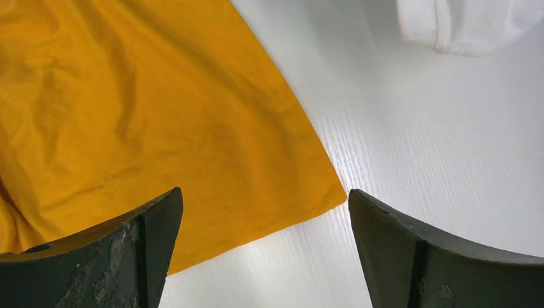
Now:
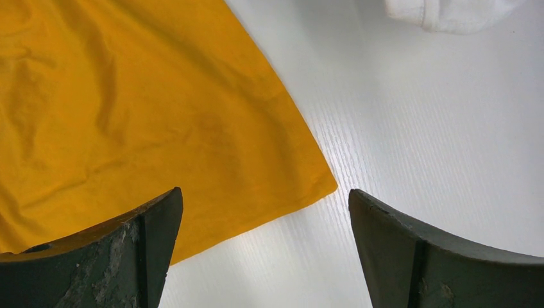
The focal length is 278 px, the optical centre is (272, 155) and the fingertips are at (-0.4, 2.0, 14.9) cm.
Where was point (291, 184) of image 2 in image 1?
[302, 195]
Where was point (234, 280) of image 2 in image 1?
[243, 286]
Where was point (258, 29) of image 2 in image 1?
[273, 44]
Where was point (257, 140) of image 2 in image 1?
[270, 150]
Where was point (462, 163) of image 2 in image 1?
[470, 178]
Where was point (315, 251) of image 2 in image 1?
[324, 260]
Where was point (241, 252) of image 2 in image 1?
[251, 259]
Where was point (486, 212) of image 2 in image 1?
[494, 227]
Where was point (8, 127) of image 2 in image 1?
[33, 132]
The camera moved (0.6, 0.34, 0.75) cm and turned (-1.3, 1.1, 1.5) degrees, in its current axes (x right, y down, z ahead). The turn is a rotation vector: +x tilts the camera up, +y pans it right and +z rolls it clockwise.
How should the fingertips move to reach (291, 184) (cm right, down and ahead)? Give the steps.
Match in image 1: (302, 195)
Lens distortion: small
Without the rotation = (302, 195) rotated by (1.3, -1.1, -1.5) degrees = (297, 188)
Shift in x = 297 - 291 = 6 px, too small to triangulate
Estimated depth ≈ 25.2 cm
Right of the camera = (x - centre x) × depth / focal length = (291 - 272) × 25.2 / 278 = 1.7 cm
Down from the camera = (y - centre y) × depth / focal length = (184 - 155) × 25.2 / 278 = 2.6 cm
From the fingertips = (right, down, depth) - fingertips = (1.7, 2.6, 25.2) - (-0.4, 2.0, 14.9) = (2.1, 0.6, 10.3) cm
Is that point where the fingertips would close? no
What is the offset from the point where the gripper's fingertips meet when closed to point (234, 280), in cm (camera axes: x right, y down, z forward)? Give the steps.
Match in image 1: (243, 286)
Lens distortion: small
Without the rotation = (243, 286) rotated by (1.3, -1.1, -1.5) degrees = (241, 279)
Shift in x = 241 - 234 = 7 px, too small to triangulate
Estimated depth ≈ 25.8 cm
Right of the camera = (x - centre x) × depth / focal length = (234 - 272) × 25.8 / 278 = -3.5 cm
Down from the camera = (y - centre y) × depth / focal length = (280 - 155) × 25.8 / 278 = 11.6 cm
From the fingertips = (right, down, depth) - fingertips = (-3.5, 11.6, 25.8) - (-0.4, 2.0, 14.9) = (-3.1, 9.6, 10.9) cm
Is that point where the fingertips would close? no
